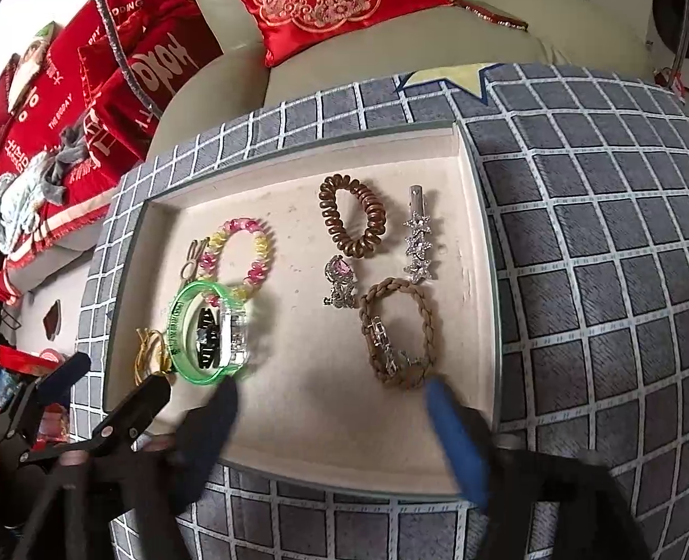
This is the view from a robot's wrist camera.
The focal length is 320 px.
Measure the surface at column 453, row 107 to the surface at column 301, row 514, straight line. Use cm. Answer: Approximately 32.1 cm
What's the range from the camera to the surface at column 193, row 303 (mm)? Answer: Approximately 235 mm
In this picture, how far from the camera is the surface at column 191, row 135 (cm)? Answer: Approximately 45.0 cm
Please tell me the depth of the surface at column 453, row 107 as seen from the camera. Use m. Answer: Approximately 0.224 m
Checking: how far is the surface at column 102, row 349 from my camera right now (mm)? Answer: Approximately 276 mm
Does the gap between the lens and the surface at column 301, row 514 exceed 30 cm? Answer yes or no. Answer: No
